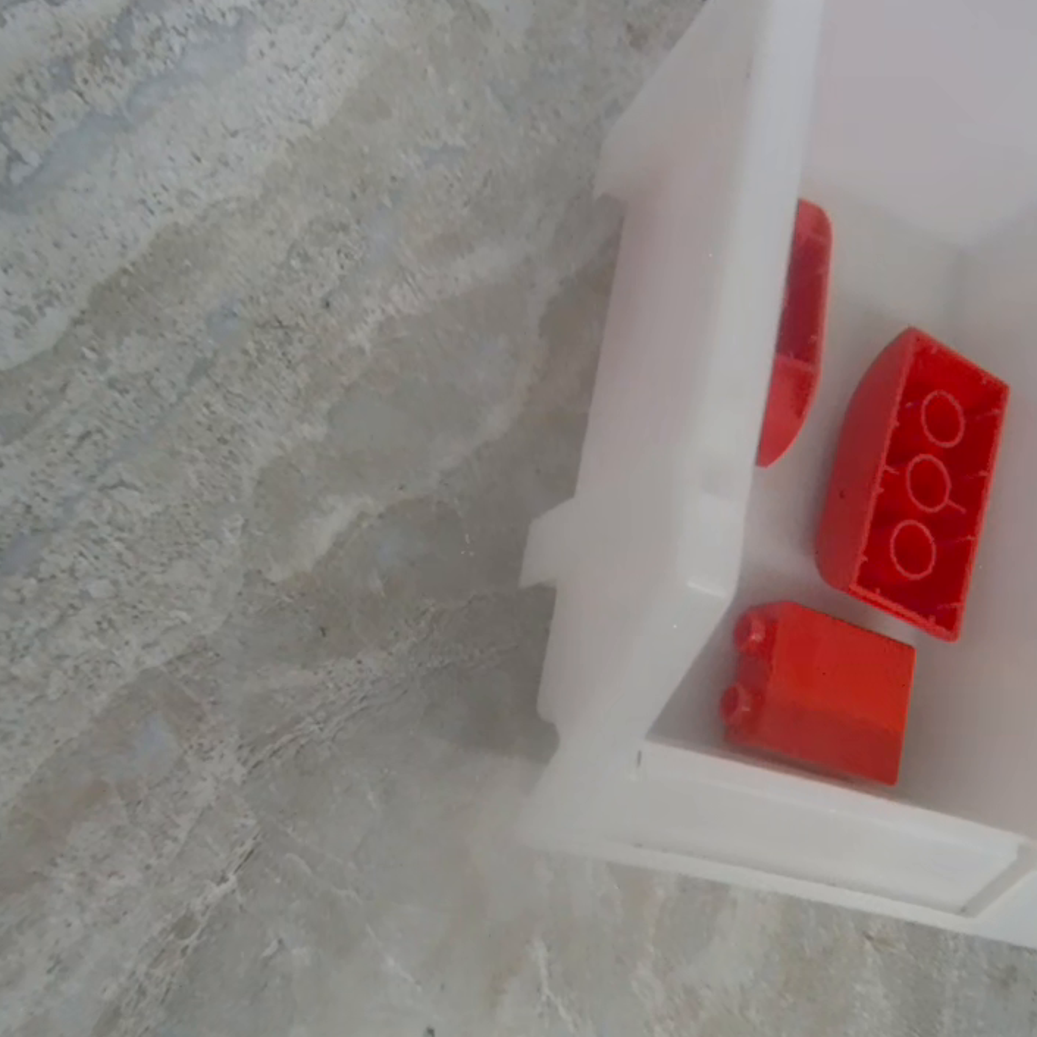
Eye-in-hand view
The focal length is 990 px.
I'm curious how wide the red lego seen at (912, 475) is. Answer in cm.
3.7 centimetres
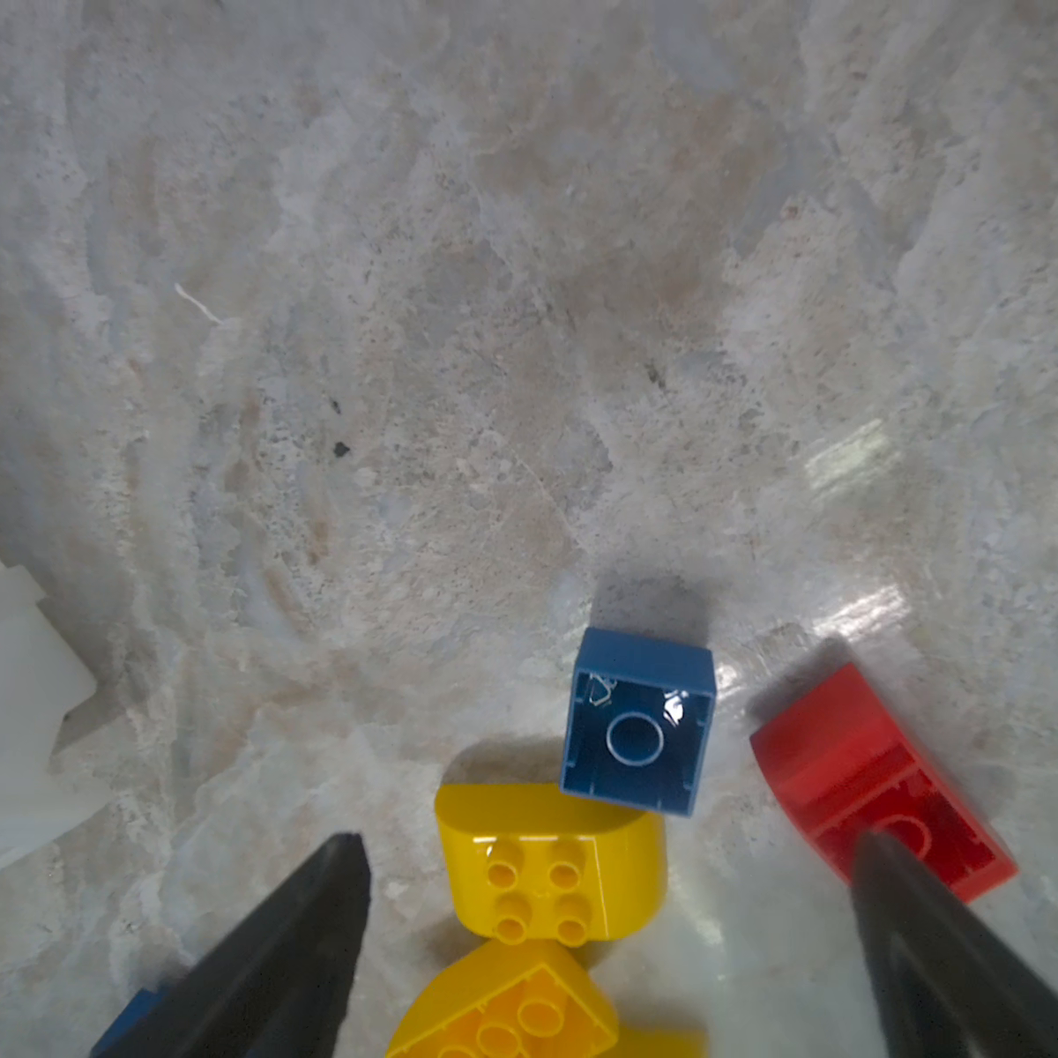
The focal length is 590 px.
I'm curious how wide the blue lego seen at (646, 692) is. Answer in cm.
3.2 centimetres
